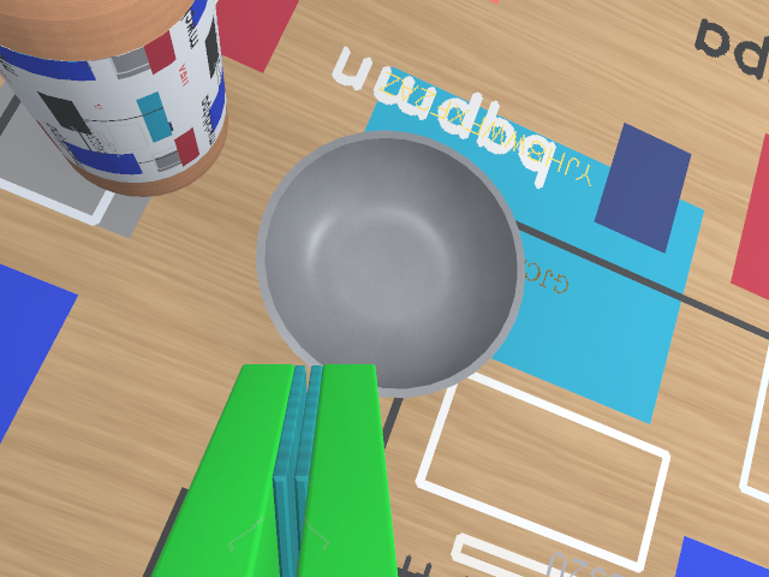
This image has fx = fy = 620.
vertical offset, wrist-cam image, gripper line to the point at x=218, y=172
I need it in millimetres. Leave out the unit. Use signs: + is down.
-9
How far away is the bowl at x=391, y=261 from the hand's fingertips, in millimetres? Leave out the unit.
135
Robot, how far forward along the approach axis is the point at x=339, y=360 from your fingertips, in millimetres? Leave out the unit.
98
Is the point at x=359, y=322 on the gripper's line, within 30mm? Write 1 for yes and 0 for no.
0
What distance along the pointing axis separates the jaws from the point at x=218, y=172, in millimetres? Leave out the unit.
145
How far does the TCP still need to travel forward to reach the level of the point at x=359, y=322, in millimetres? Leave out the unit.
116
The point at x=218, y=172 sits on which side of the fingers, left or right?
left
